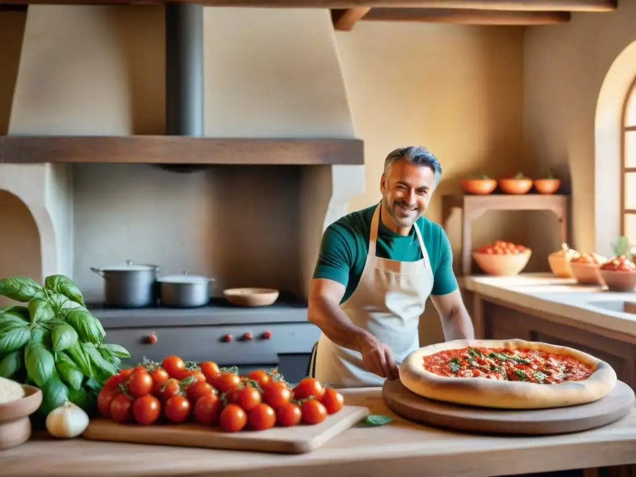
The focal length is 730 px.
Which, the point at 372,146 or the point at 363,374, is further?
the point at 372,146

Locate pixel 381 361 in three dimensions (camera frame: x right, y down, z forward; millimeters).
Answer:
(165, 323, 1909)

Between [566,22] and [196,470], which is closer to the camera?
[196,470]

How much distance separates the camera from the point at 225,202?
14.3 ft

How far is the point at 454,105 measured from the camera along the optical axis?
178 inches

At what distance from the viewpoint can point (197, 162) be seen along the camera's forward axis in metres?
3.61

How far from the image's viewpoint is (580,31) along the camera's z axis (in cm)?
404

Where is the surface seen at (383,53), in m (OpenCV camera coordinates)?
(0.40, -1.12, 4.42)

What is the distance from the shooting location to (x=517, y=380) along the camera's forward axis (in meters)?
1.77

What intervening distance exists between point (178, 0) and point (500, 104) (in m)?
2.12

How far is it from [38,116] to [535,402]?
2949 mm

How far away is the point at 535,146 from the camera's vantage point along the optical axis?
4.55 meters

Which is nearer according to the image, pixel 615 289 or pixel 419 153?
pixel 419 153

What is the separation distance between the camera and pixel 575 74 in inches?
162

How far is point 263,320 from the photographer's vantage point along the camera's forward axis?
12.0 feet

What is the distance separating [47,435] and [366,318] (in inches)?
46.9

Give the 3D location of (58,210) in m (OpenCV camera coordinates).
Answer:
(-1.36, -0.15, 3.81)

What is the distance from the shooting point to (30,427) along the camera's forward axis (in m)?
1.54

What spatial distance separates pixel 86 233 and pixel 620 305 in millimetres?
2876

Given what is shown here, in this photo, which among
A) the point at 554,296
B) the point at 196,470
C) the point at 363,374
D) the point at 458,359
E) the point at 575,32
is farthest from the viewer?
the point at 575,32

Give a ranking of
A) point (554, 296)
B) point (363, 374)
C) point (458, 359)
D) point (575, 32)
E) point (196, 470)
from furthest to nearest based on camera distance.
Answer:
point (575, 32) > point (554, 296) > point (363, 374) > point (458, 359) > point (196, 470)

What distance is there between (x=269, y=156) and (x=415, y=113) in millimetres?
1215

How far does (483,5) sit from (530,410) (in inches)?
100
